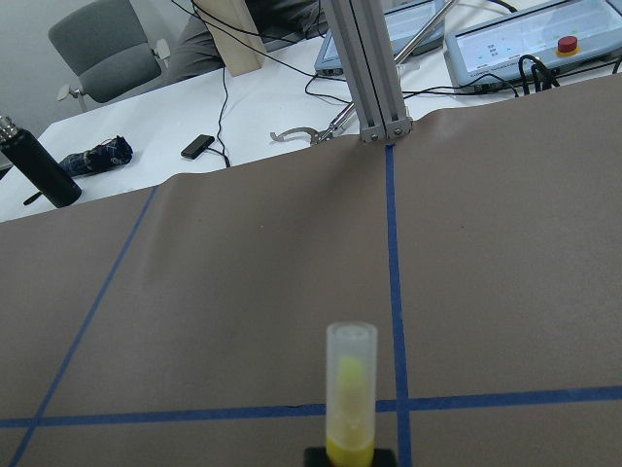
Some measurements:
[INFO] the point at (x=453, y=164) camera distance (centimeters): 54.0
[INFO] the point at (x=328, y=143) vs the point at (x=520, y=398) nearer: point at (x=520, y=398)
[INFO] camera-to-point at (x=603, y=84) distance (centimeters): 54.5
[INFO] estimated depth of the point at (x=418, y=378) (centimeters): 37.6
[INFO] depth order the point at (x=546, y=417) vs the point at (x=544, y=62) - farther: point at (x=544, y=62)
